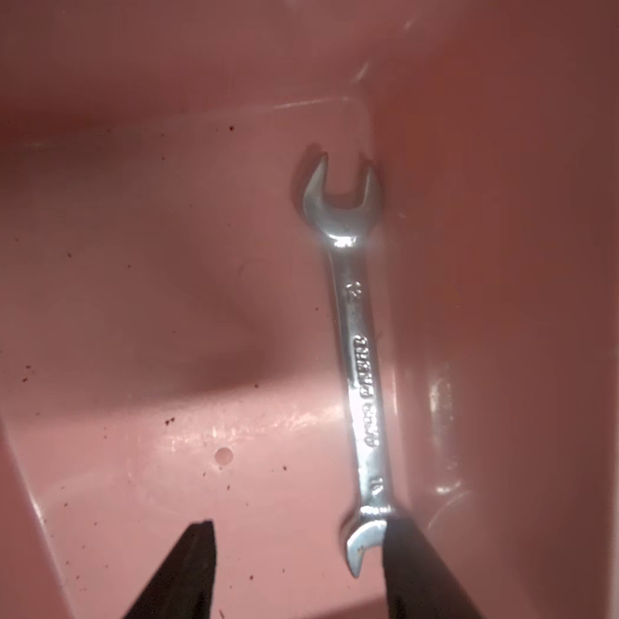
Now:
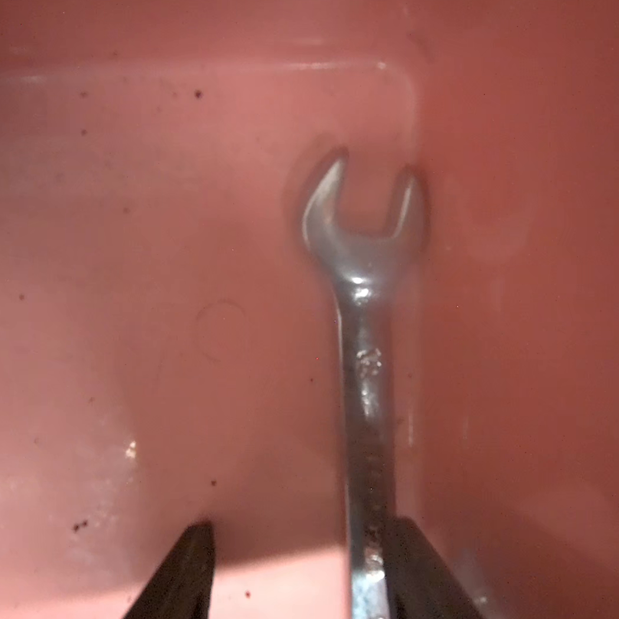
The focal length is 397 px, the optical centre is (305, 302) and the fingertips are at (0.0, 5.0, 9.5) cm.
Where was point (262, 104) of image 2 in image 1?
[272, 131]
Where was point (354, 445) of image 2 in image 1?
[349, 352]
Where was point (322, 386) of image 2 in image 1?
[324, 312]
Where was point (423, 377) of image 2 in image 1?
[390, 300]
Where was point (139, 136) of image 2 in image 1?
[197, 158]
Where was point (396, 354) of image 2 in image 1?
[371, 287]
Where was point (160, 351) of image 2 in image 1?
[216, 296]
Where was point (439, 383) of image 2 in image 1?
[399, 300]
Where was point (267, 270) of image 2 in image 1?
[282, 236]
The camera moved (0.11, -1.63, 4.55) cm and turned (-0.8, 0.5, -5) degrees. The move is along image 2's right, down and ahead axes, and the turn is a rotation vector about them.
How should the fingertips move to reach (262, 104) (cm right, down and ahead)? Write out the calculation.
Same point in image 1: (272, 131)
Lens distortion: small, but non-square pixels can throw off triangulation
Estimated depth: about 7.8 cm
Right of the camera: about -0.8 cm
Down from the camera: about -3.6 cm
From the fingertips = (right, down, depth) - fingertips = (-0.8, -3.6, 7.8) - (0.0, 5.0, 9.5) = (-0.8, -8.6, -1.7) cm
Between the fingers? no
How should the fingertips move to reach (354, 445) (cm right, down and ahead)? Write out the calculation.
Same point in image 1: (349, 352)
Lens distortion: small
With the camera's turn undone = (349, 352) rotated by (0.8, -0.5, 5) degrees = (341, 350)
Shift in y = 350 - 445 = -95 px
Pixels from centre = 350 - 302 = 48 px
Depth = (focal length * move down - pixels from centre * move ahead) / shift = (397 * (-1.63) - 48 * 4.55) / (-95) = (-647.11 - 218.4) / (-95) = -865.51 / (-95) = 9.1 cm
Right of the camera: about 1.1 cm
Down from the camera: about 3.1 cm
From the fingertips = (right, down, depth) - fingertips = (1.1, 3.1, 9.1) - (0.0, 5.0, 9.5) = (1.1, -1.9, -0.4) cm
Between the fingers? no
